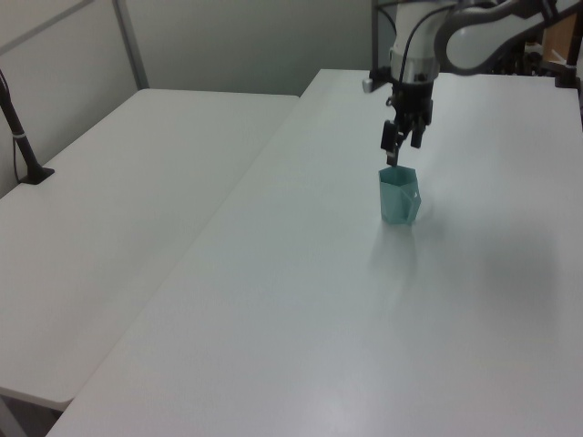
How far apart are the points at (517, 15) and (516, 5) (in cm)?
1.6
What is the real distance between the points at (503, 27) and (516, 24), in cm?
1.8
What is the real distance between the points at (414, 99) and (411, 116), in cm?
5.0
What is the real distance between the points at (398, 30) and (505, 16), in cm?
19.7
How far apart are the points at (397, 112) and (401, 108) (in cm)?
1.2
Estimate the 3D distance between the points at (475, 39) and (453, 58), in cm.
4.3
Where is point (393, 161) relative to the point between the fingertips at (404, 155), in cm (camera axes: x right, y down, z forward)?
-2.8, 1.7, -4.1
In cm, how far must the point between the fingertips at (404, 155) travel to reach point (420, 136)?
5.3
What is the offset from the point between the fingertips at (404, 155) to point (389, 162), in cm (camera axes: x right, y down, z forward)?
-3.6, 1.9, -3.7
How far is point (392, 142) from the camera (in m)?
1.056
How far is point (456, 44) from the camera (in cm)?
85.9
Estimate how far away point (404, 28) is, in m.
0.958
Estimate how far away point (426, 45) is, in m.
0.966
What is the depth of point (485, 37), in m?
0.845
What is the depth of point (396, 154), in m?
1.092
